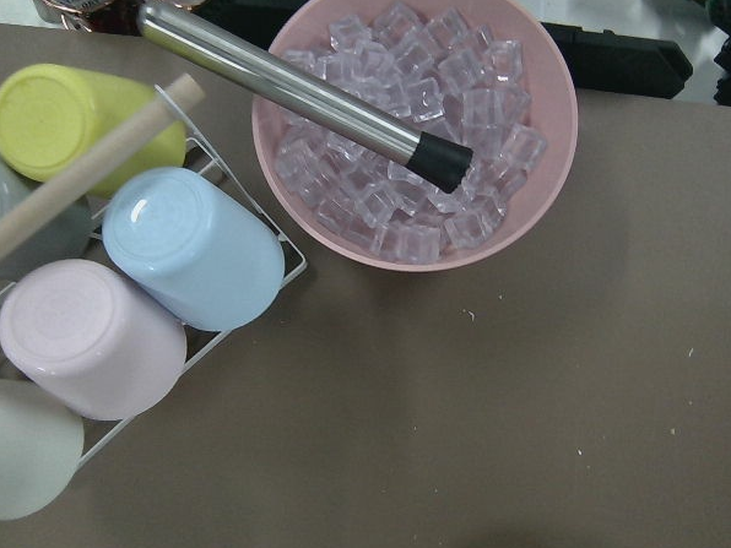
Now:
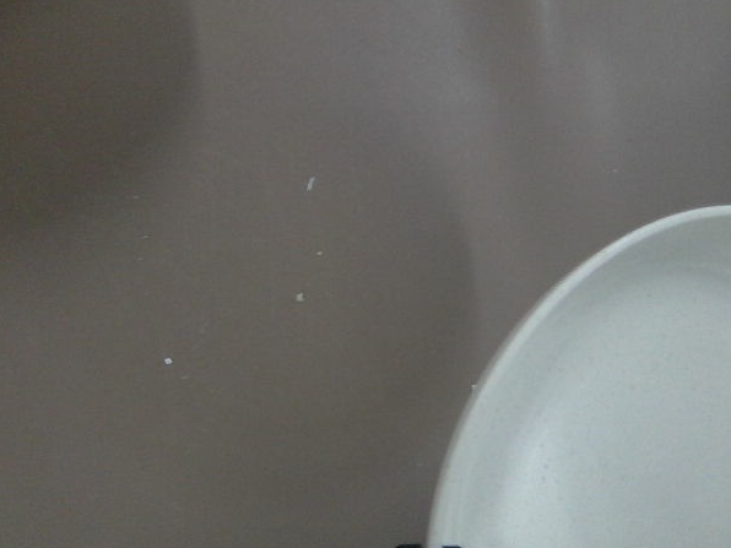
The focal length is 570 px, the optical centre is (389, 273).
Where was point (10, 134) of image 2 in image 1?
[500, 291]
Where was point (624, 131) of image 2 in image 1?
out of view
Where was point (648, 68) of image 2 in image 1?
out of view
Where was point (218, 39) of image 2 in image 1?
[632, 253]
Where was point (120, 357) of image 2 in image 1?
[534, 446]
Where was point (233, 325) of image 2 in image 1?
[607, 444]
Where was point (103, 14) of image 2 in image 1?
[566, 227]
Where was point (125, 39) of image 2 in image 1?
[576, 245]
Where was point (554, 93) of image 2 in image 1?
out of view
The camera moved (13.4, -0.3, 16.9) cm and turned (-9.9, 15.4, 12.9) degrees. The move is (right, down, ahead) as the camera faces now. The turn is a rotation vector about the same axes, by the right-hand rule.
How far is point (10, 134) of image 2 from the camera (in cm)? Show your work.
In image 1: (500, 291)
Lens distortion: small
With the camera's turn undone = (500, 291) rotated by (9.9, -15.4, -12.9) degrees = (337, 185)
Parallax in x = 337 - 10 = 327 px
Pixels from centre = 337 - 389 = -52 px
Depth = (focal length * move right - pixels from centre * move ahead) / parallax = (570 * 13.4 - (-52) * 16.9) / 327 = (7638 - (-878.8)) / 327 = 8516.8 / 327 = 26.0 cm
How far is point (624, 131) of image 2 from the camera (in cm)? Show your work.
In image 1: out of view, so can't triangulate
Depth ≈ 35.2 cm
